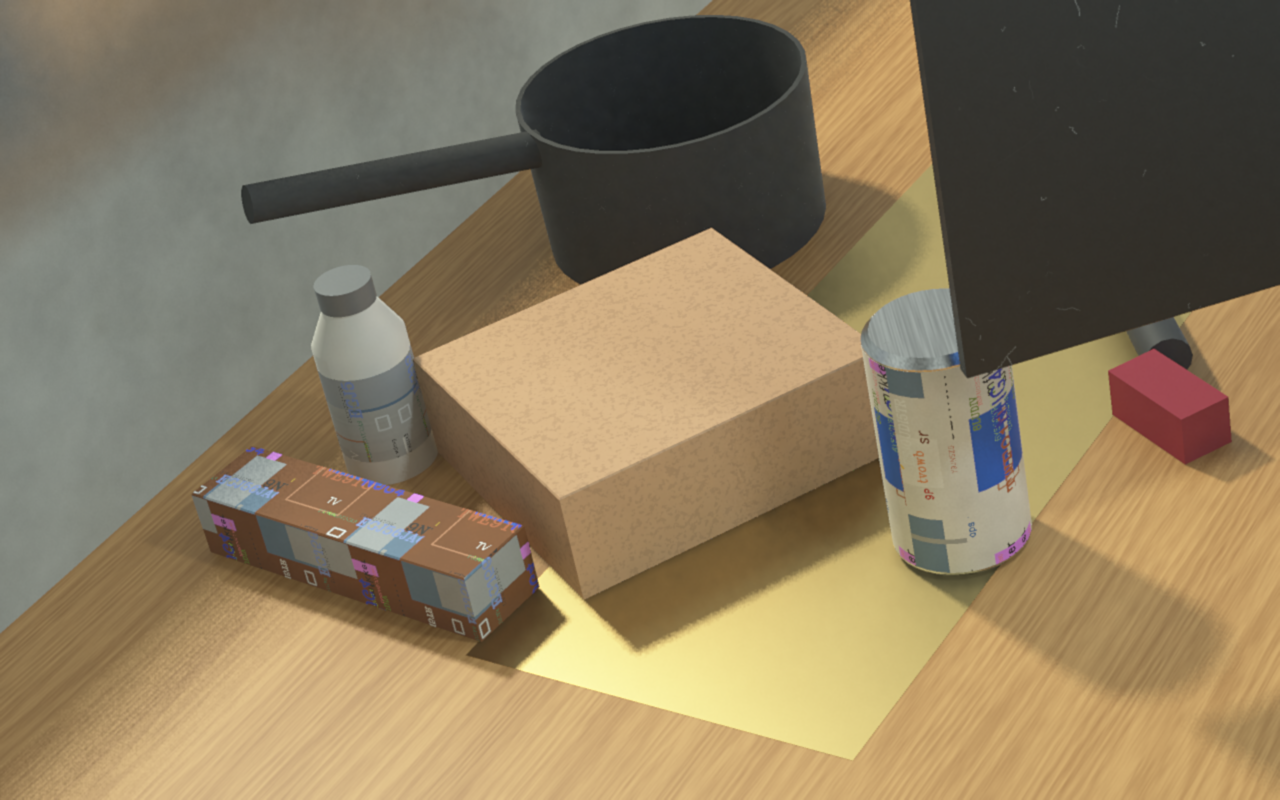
### Measure how much further back the pot at pixel (x=628, y=110) is relative to the bottle at pixel (x=370, y=380). Tell me briefly.
It's 0.25 m farther away.

### Could you estimate how far the spot at pixel (x=1010, y=720) is from the camera? Tell me briefly.
It's about 1.13 m away.

### The can at pixel (x=944, y=442) — depth? Tell me briefly.
Close to 1.17 m.

### distance from camera to the box at pixel (x=368, y=541)? Tell me briefly.
1.26 m from the camera.

### So how far away from us is the spot at pixel (x=467, y=191) in this picture? Tell me briefly.
1.90 m or so.

